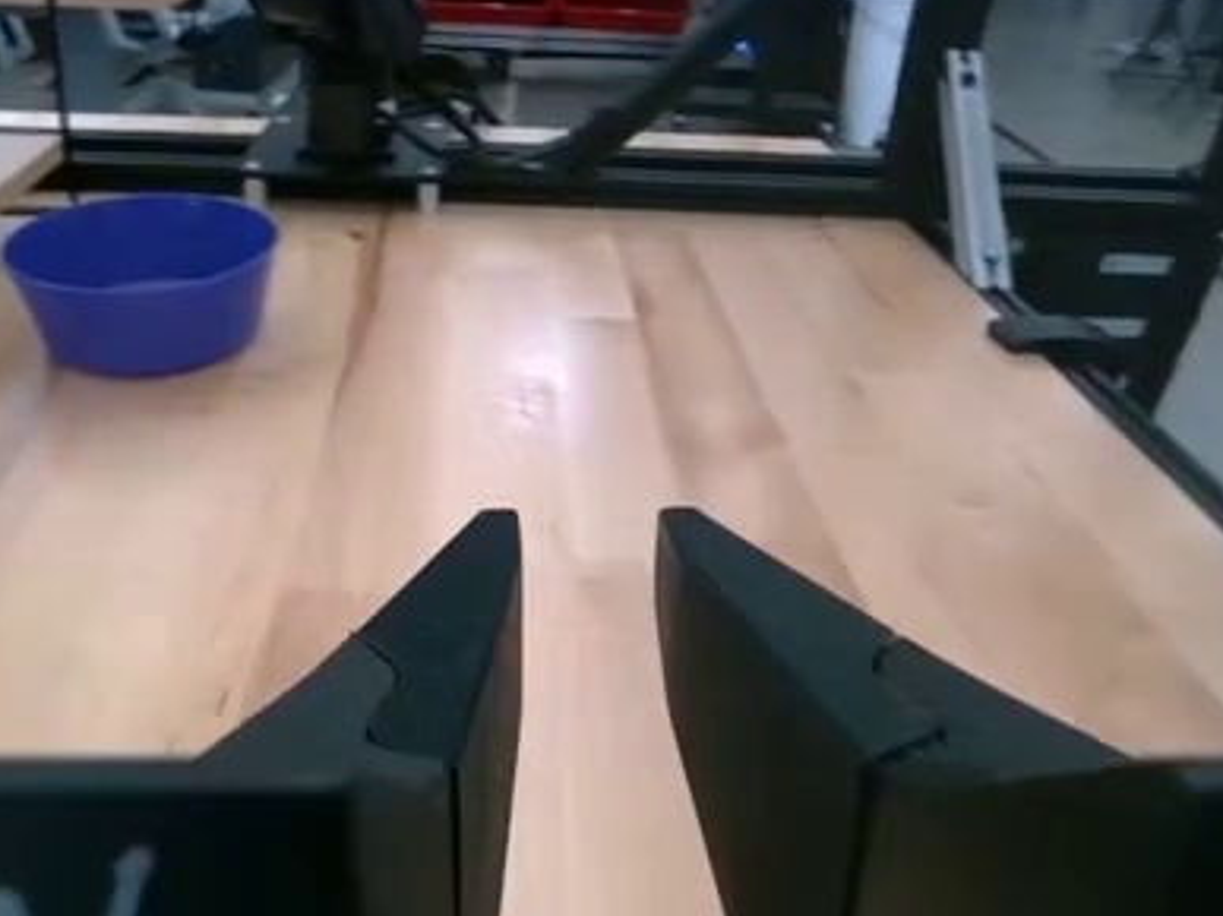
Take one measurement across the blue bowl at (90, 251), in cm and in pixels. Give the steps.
Physical span ~ 10.1 cm
Opposite edges: (17, 285), (267, 285)
Span in pixels = 267 - 17 = 250 px
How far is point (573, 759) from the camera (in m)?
0.274
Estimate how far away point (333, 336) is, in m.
0.486
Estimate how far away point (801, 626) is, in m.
0.076
